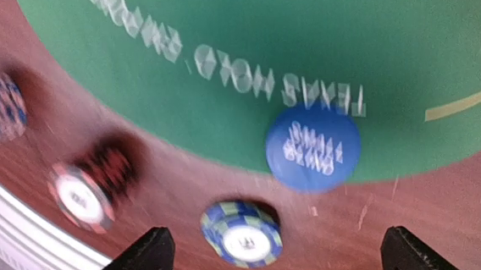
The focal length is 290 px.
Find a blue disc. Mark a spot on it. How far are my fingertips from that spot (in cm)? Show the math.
Where the fingertips would meet: at (278, 248), depth ~ 9.2 cm
Blue disc: at (313, 148), depth ~ 13.8 cm
Forward = object depth - fingertip depth = 13.8 - 9.2 = 4.6 cm
Right of the fingertips ~ 1.8 cm
Down from the fingertips ~ -2.8 cm
Total distance = sqrt(forward**2 + right**2 + down**2) = sqrt(4.6**2 + 1.8**2 + (-2.8)**2) = 5.7 cm
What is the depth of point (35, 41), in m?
0.127
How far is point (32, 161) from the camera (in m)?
0.148
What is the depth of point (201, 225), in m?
0.155
